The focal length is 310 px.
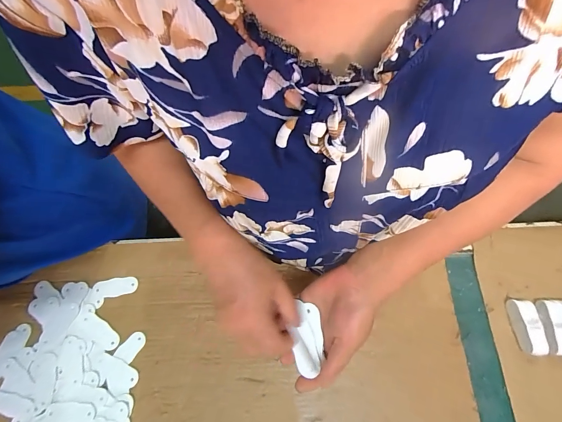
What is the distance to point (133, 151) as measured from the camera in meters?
0.321

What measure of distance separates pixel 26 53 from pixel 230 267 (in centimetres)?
20.7

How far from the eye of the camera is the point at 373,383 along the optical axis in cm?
45.0

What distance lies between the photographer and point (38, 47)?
0.183 metres

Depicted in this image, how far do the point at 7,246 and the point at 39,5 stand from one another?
0.323 m

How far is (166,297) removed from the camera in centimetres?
49.8

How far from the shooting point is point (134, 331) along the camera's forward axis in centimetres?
48.7

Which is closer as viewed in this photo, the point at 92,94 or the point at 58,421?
the point at 92,94

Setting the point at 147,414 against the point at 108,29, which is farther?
the point at 147,414

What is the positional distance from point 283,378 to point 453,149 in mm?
409

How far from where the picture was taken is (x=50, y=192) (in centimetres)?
40.6

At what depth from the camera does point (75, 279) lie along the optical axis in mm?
519

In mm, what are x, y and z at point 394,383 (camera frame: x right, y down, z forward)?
(167, 255, 451)

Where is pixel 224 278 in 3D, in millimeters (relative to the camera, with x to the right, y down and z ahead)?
(-53, 62, 283)

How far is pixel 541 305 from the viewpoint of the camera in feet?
1.520

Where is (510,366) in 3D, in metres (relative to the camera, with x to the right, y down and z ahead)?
(0.343, 0.233, 0.457)

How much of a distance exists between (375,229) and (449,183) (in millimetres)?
81

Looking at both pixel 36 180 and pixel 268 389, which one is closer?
pixel 36 180

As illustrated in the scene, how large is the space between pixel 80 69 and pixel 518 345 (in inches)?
24.98

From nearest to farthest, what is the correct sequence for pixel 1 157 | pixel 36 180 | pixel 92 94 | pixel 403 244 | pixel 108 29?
1. pixel 108 29
2. pixel 92 94
3. pixel 403 244
4. pixel 1 157
5. pixel 36 180

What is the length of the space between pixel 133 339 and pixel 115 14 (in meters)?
0.470

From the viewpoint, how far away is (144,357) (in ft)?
1.543

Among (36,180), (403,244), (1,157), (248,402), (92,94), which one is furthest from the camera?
(248,402)
